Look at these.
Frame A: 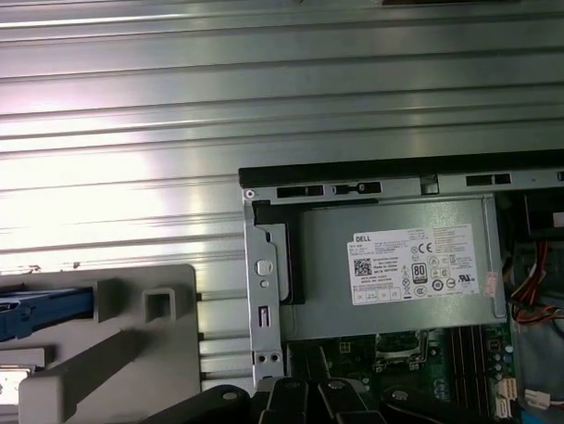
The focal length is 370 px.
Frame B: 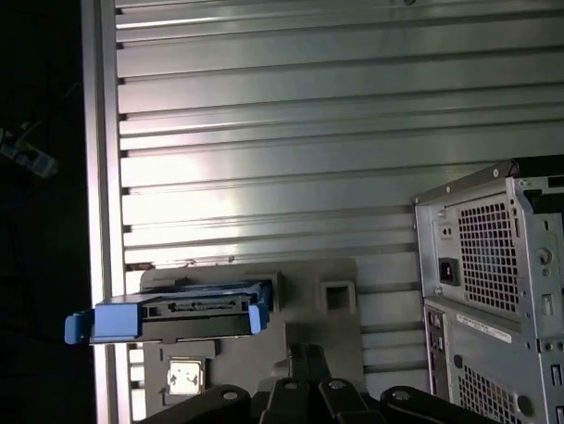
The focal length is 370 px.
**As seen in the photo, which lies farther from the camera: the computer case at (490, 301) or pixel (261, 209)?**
pixel (261, 209)

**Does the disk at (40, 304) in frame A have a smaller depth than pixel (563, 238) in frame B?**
no

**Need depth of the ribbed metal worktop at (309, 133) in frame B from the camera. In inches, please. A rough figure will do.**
15 inches

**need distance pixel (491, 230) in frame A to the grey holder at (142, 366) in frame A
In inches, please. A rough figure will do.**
13 inches

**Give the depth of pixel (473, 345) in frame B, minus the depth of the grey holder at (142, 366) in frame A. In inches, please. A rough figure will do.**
-4 inches

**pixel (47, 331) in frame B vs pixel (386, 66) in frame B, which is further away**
pixel (47, 331) in frame B

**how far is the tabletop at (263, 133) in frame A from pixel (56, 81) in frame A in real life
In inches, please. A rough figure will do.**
9 inches

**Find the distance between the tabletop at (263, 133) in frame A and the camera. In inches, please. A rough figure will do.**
15 inches

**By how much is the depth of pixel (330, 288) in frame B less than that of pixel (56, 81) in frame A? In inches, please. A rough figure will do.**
2 inches

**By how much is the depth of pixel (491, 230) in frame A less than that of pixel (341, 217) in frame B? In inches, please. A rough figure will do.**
6 inches

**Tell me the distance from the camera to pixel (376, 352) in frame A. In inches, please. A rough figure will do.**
14 inches

